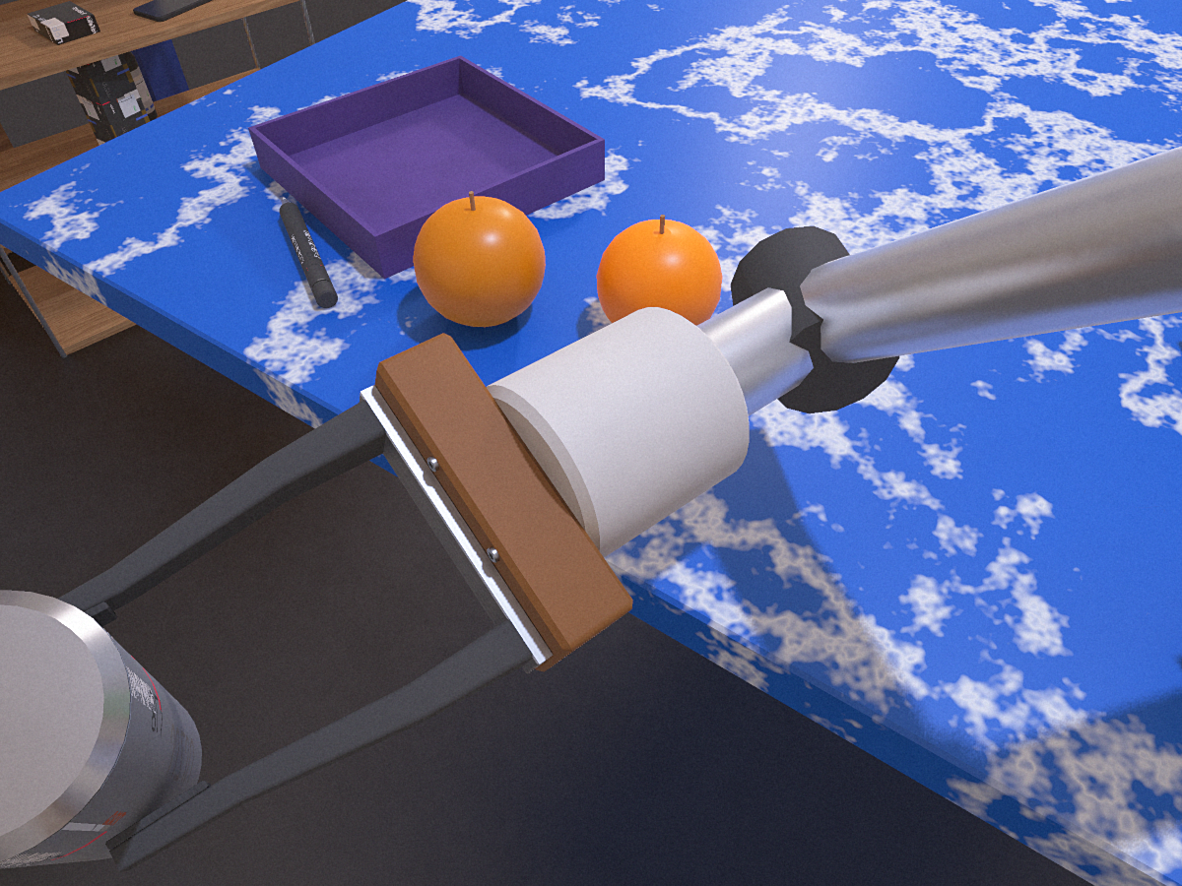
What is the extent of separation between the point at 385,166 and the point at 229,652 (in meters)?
0.82

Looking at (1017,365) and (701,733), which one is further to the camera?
(701,733)

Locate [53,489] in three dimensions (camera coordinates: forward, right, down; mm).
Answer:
(1383, -849, 74)

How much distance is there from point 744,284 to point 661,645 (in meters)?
0.89

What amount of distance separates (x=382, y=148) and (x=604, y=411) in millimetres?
444

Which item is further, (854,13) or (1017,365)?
(854,13)

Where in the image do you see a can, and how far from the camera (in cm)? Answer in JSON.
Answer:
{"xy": [80, 735], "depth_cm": 17.2}

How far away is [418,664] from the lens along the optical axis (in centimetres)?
116.6

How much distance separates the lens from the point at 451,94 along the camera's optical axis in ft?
2.25

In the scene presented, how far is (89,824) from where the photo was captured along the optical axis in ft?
0.61

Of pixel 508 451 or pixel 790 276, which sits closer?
pixel 508 451

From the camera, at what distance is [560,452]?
0.26m

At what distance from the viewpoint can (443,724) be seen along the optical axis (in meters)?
1.11

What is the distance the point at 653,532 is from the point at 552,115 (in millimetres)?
349

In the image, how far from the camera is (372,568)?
4.176 feet

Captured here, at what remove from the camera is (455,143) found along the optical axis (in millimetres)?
638

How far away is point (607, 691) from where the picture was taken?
3.729 ft

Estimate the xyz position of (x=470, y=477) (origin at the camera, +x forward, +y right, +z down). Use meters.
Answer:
(0.267, -0.037, 0.011)
